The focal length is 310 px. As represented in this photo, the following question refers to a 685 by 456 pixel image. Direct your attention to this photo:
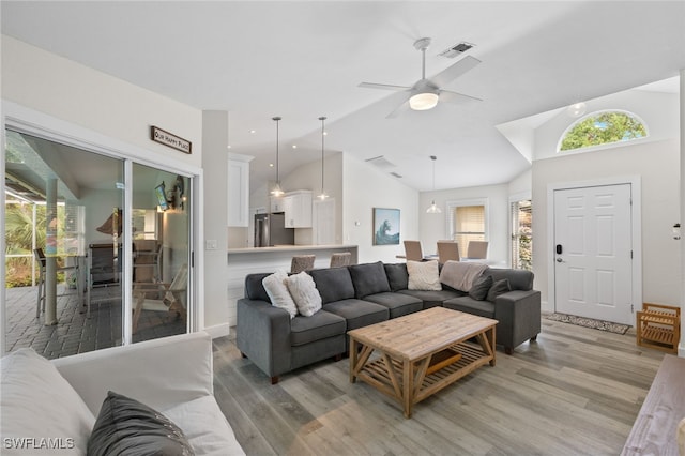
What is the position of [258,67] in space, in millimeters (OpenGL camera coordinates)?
(-785, 1495, -2869)

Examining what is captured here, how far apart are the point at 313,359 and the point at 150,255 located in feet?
6.51

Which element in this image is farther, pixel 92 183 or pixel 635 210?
pixel 635 210

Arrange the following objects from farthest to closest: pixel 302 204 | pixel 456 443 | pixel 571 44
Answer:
pixel 302 204, pixel 571 44, pixel 456 443

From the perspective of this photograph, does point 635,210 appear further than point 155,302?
Yes

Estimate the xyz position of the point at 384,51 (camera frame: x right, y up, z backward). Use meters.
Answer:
(0.39, 1.62, -2.82)

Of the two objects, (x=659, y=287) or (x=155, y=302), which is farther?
(x=659, y=287)

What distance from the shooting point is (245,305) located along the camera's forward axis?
305cm

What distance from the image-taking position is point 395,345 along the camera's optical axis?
7.63ft

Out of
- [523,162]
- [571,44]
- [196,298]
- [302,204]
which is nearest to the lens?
[571,44]

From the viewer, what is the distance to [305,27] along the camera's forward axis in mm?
2350

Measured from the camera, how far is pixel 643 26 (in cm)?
252

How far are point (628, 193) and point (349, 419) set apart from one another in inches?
184

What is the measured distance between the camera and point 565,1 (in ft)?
7.69

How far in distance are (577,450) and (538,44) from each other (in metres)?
3.28

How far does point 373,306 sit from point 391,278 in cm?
100

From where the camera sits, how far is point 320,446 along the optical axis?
1.87 m

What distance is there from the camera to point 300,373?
2832 mm

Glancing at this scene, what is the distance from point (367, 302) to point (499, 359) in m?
1.47

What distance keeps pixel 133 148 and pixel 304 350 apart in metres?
2.41

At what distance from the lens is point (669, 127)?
382 cm

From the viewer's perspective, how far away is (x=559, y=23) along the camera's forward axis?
259 centimetres

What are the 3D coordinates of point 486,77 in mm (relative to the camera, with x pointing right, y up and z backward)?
(1686, 1761, -3596)
